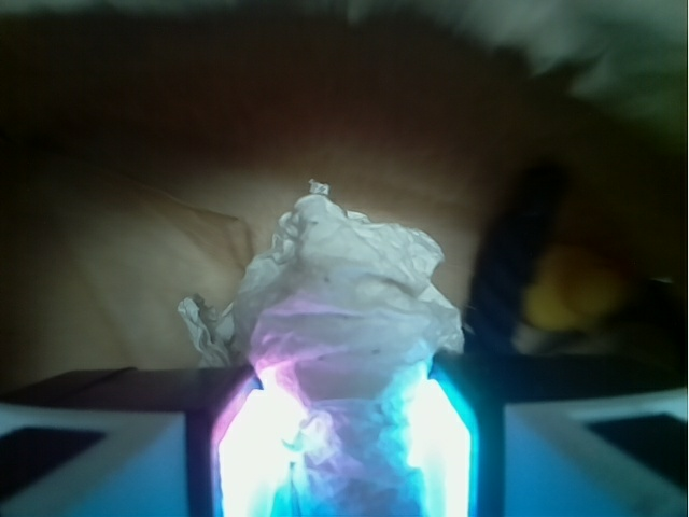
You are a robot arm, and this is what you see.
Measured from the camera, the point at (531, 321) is 6 inches away.
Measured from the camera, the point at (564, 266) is 6 inches away.
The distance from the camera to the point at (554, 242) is 6 inches.
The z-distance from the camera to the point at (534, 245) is 6 inches.
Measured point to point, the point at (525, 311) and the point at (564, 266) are 1 inch apart.
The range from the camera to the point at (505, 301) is 6 inches.
